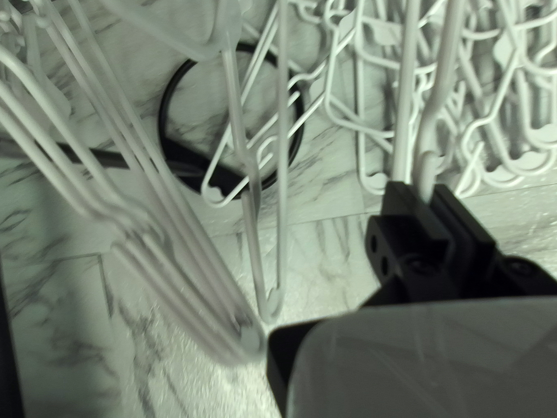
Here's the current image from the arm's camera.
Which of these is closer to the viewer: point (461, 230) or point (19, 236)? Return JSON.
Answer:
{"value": "point (461, 230)"}
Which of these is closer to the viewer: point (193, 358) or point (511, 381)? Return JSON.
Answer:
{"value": "point (511, 381)"}
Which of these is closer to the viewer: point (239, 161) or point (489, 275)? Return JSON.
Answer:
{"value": "point (489, 275)"}
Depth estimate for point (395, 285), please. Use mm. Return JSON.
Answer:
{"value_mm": 119}
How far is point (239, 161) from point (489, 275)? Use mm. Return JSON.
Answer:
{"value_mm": 333}
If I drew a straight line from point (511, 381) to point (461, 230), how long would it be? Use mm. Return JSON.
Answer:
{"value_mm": 65}
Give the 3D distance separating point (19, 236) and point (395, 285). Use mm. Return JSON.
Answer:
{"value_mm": 517}
